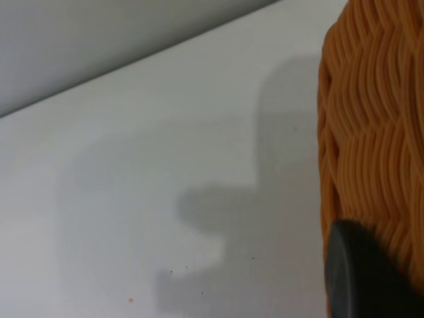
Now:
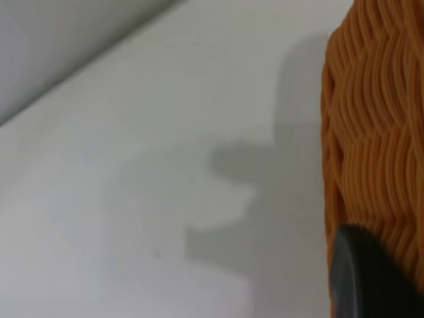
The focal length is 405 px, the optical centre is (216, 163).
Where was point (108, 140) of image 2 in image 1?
[114, 164]
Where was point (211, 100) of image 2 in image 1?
[234, 146]
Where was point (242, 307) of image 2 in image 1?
out of view
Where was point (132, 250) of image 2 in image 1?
[110, 294]
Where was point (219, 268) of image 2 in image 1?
out of view
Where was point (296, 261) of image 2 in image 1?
out of view
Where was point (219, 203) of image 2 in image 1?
[220, 261]
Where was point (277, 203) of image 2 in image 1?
[285, 275]
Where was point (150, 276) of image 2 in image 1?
out of view
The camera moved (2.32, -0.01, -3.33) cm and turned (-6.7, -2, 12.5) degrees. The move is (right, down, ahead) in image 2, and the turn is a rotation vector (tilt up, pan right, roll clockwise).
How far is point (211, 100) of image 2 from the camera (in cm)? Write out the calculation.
Match in image 1: (234, 146)
Lens distortion: small
Without the rotation = (234, 146) rotated by (6.7, 2, -12.5) degrees = (239, 93)
Parallax in x = 239 - 211 = 28 px
Pixels from centre = 239 - 216 = 23 px
Depth = (focal length * move right - pixels from centre * move ahead) / parallax = (405 * 2.32 - 23 * (-3.33)) / 28 = (939.6 - (-76.59)) / 28 = 1016.19 / 28 = 36.3 cm
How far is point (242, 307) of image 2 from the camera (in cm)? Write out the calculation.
Match in image 1: out of view, so can't triangulate
Depth by eye ~ 32.8 cm
